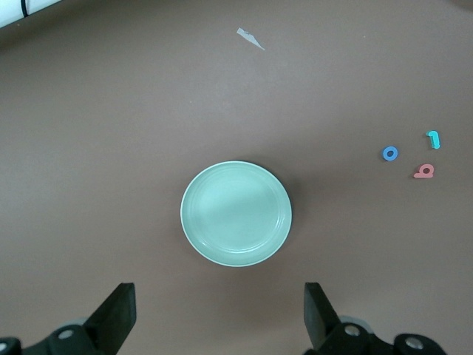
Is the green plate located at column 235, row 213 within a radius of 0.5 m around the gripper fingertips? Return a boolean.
true

